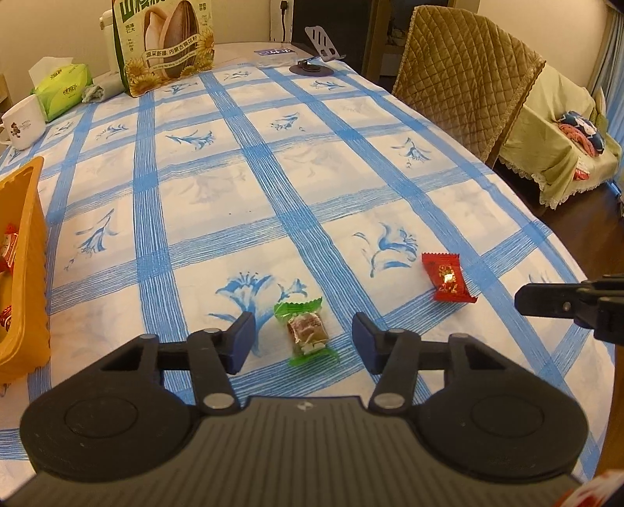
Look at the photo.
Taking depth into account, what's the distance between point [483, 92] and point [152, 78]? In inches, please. 31.0 inches.
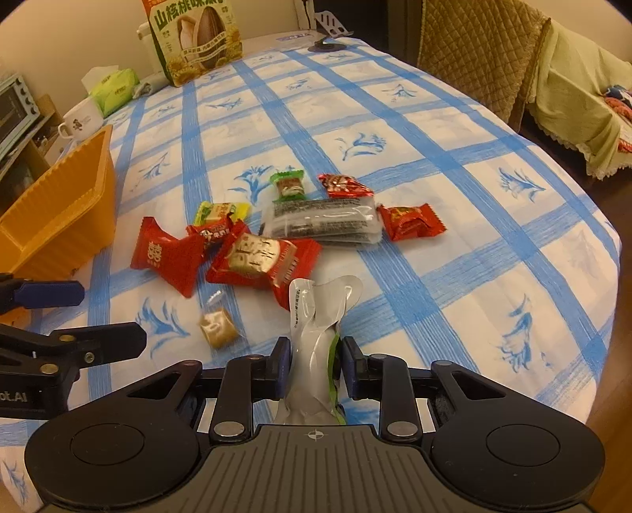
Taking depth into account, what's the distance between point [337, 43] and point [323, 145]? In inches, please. 19.2 inches.
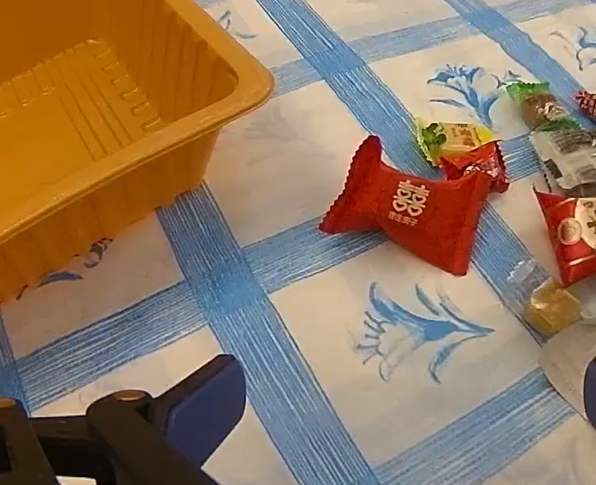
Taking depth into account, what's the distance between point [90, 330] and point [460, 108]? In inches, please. 9.1 inches.
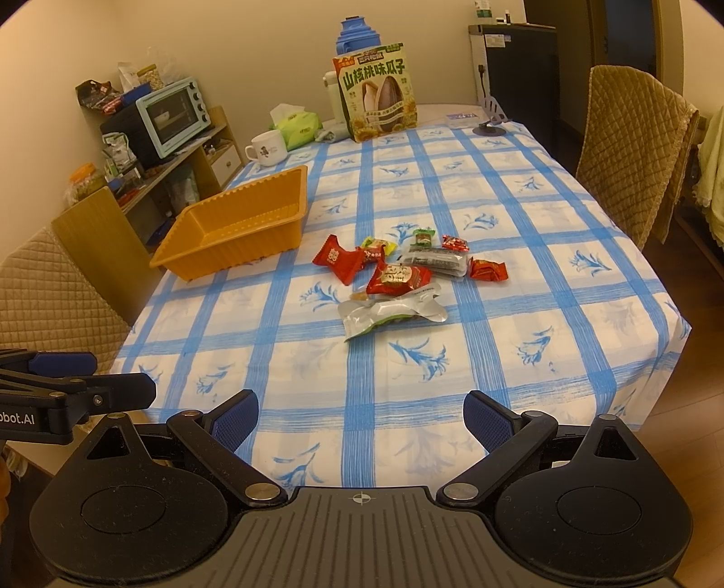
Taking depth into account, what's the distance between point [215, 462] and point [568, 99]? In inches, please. 133.2 inches.
